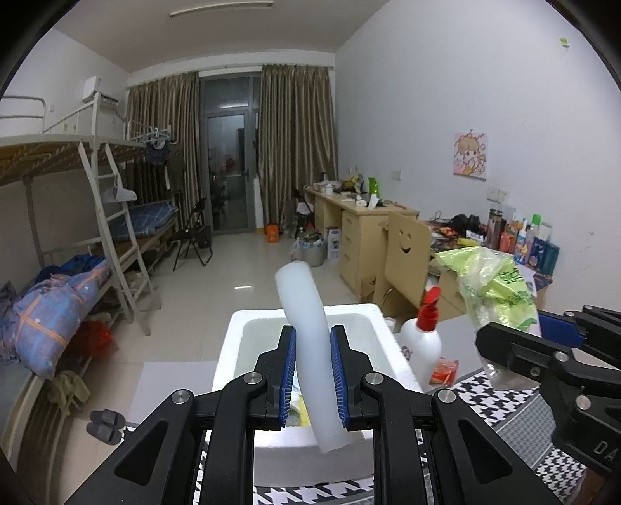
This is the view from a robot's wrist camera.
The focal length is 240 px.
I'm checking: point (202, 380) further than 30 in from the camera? no
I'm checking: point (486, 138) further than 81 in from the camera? no
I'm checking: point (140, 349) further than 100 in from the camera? no
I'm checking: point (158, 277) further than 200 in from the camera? no
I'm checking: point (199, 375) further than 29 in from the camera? no
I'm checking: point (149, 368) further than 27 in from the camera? no
